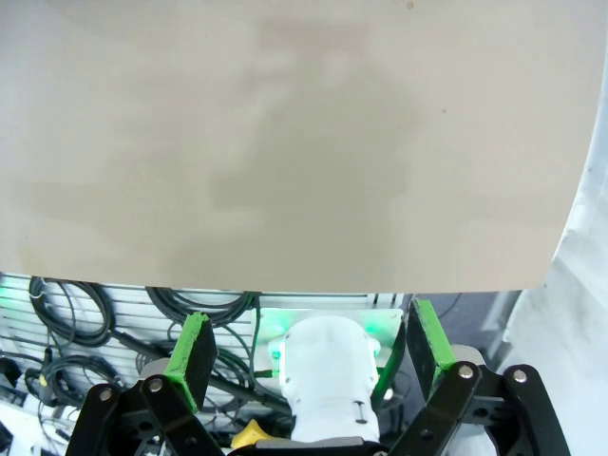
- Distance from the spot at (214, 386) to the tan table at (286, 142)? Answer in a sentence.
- The Euclidean distance from the tan table at (286, 142) to the spot at (214, 386) measures 49.3 centimeters.
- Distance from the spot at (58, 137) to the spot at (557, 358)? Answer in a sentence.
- The Euclidean distance from the spot at (557, 358) to the spot at (58, 137) measures 171.8 centimeters.
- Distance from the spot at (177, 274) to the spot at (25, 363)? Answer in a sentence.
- The Euclidean distance from the spot at (25, 363) to the spot at (177, 274) measures 69.1 centimeters.
